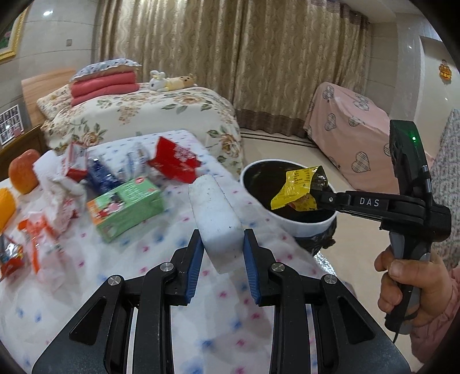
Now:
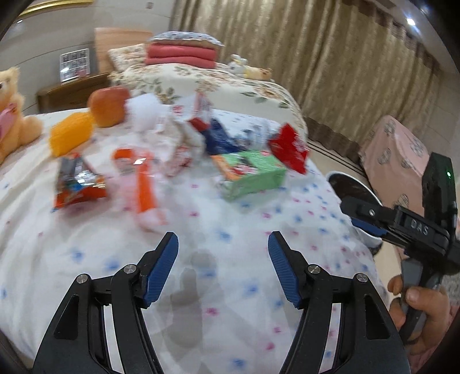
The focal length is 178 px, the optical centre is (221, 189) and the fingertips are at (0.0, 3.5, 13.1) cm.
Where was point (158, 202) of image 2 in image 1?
[41, 263]
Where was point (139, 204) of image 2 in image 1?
[35, 267]
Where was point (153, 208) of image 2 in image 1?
[39, 269]
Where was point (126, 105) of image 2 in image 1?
[34, 169]
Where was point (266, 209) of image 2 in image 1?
[145, 241]
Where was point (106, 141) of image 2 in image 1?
[27, 208]
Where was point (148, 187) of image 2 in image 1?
[35, 252]
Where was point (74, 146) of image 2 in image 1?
[6, 219]
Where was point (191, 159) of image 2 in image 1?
[76, 209]
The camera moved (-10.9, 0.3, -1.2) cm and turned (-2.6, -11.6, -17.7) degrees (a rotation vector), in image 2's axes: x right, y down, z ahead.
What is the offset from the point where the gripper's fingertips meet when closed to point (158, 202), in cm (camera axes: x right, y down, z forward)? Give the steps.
Match in image 1: (41, 263)
Lens distortion: too large to triangulate
Estimated depth: about 13.2 cm
Right of the camera: about -4.9 cm
Down from the camera: about 1.0 cm
Offset = (right, down, depth) - fingertips = (-4.9, 1.0, 13.2) - (0.0, 3.5, 13.1) = (-4.9, -2.5, 0.1) cm
Would the fingertips close on that exact spot? no
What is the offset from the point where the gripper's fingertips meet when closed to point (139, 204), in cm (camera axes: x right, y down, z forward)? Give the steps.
Match in image 1: (35, 267)
Lens distortion: too large to triangulate
Estimated depth: about 13.0 cm
Right of the camera: about -6.5 cm
Down from the camera: about 1.2 cm
Offset = (right, down, depth) - fingertips = (-6.5, 1.2, 13.0) - (0.0, 3.5, 13.1) = (-6.5, -2.3, -0.1) cm
Would the fingertips close on that exact spot? no
